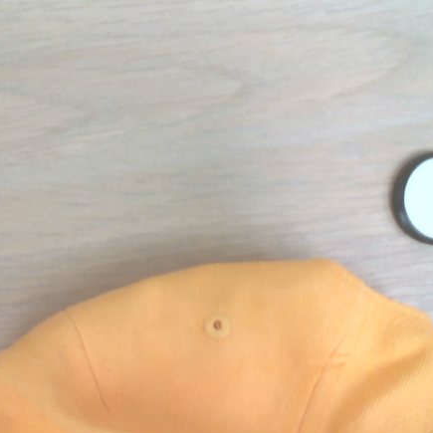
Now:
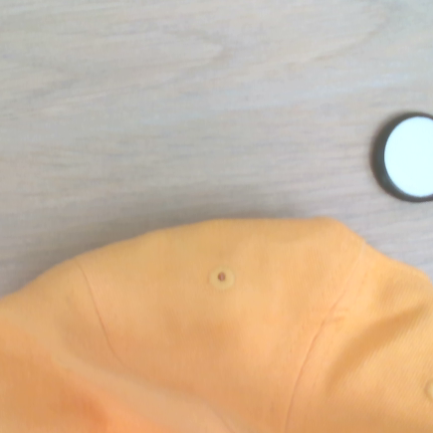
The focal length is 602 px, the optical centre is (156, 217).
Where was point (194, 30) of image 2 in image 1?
[214, 67]
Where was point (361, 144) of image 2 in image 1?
[381, 184]
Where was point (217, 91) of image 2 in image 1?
[236, 128]
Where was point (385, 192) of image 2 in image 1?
[404, 233]
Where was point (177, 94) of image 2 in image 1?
[196, 131]
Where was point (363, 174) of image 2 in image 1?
[382, 215]
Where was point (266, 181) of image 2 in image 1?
[284, 220]
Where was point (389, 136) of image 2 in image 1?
[410, 176]
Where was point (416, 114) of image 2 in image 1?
out of view
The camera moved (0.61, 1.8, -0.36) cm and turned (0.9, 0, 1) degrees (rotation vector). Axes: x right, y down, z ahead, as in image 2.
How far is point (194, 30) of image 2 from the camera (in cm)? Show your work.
Match in image 1: (214, 67)
Lens distortion: small
With the camera's turn undone = (214, 67) rotated by (-0.9, 0, -1) degrees = (211, 76)
Shift in y = 76 - 30 = 46 px
Pixels from centre = 76 - 217 = -141 px
Depth = (focal length × move down - pixels from centre × move ahead) / shift = (602 × 1.8 - (-141) × (-0.36)) / 46 = (1083.6 - 50.76) / 46 = 1032.84 / 46 = 22.5 cm
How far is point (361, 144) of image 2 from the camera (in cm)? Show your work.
Match in image 1: (381, 184)
Lens distortion: small
With the camera's turn undone = (381, 184) rotated by (-0.9, 0, -1) degrees = (380, 190)
Shift in y = 190 - 144 = 46 px
Pixels from centre = 190 - 217 = -27 px
Depth = (focal length × move down - pixels from centre × move ahead) / shift = (602 × 1.8 - (-27) × (-0.36)) / 46 = (1083.6 - 9.72) / 46 = 1073.88 / 46 = 23.3 cm
